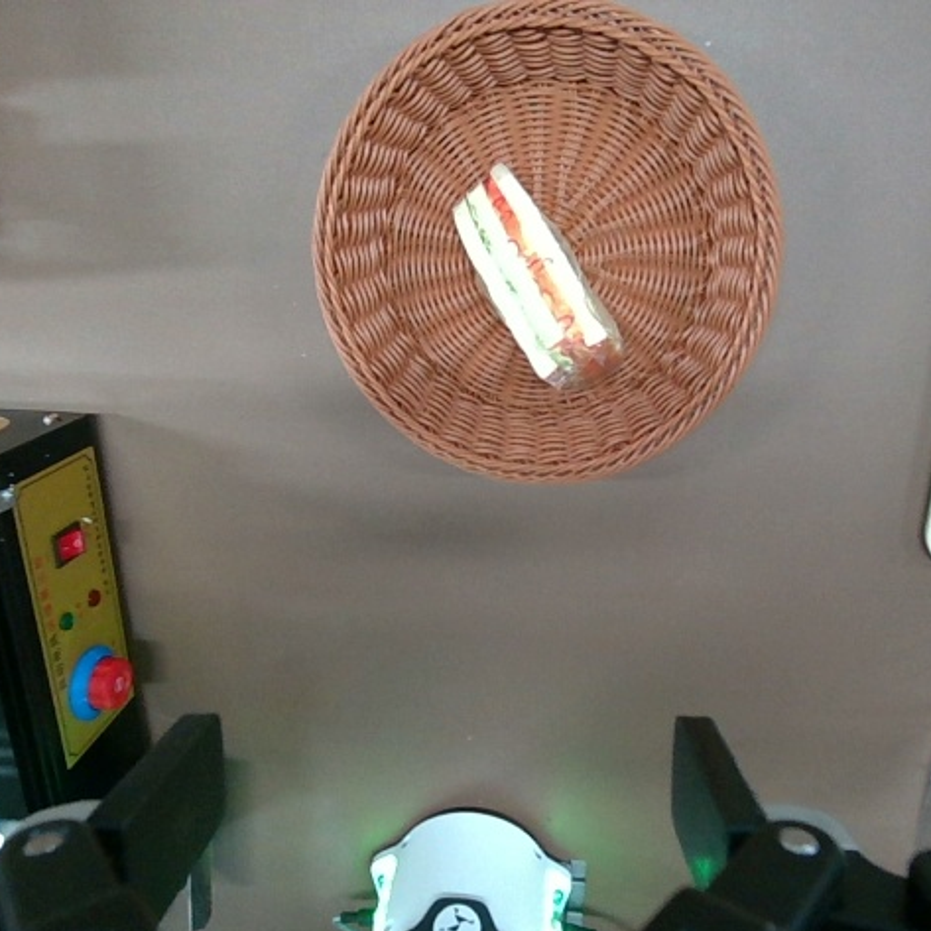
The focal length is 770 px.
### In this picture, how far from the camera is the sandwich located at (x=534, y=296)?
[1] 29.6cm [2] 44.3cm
2

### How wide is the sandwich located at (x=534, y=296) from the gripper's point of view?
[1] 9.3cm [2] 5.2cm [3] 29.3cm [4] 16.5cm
2

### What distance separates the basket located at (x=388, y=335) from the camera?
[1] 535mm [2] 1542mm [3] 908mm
1

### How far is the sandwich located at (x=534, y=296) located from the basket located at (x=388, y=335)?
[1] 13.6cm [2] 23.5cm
1

